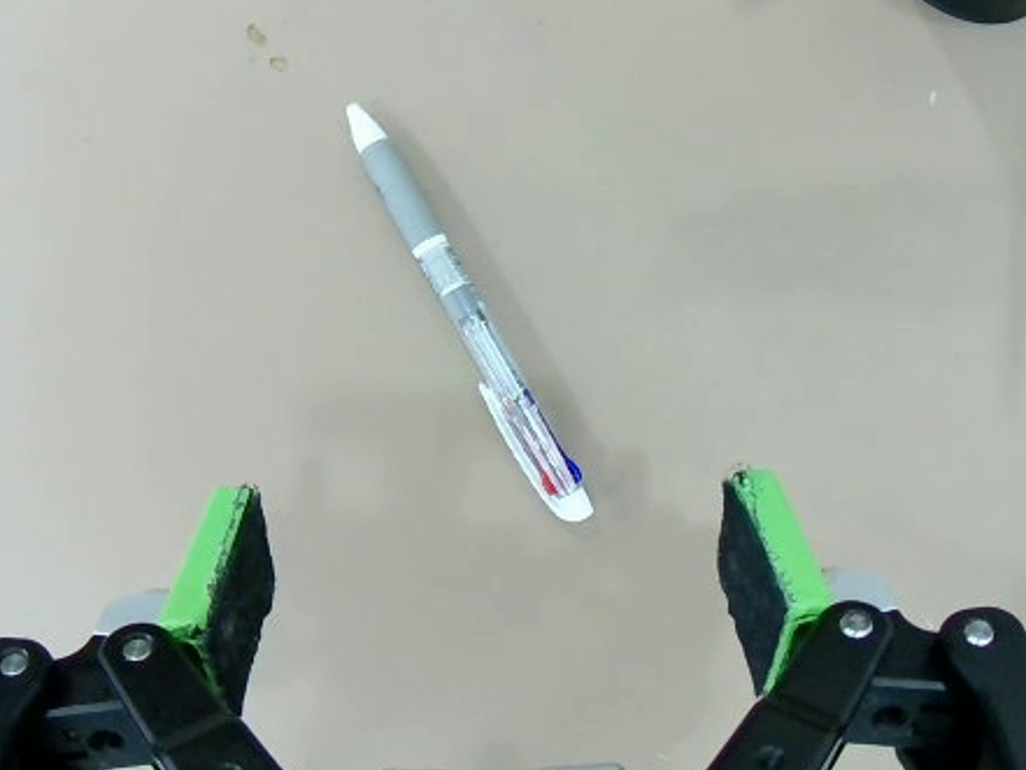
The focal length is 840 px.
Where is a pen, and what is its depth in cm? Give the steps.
Location: (552, 473)
Edges: (346, 109), (578, 520)
Size in the image = √((578 − 346)² + (520 − 109)²) = 472 px
Physical size ≈ 14.1 cm
Depth = focal length × physical size / size in the image = 840 × 14.1 / 472 = 25.1 cm
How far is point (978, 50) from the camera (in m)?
0.236
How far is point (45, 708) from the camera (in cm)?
8.7
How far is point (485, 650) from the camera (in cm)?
23.9
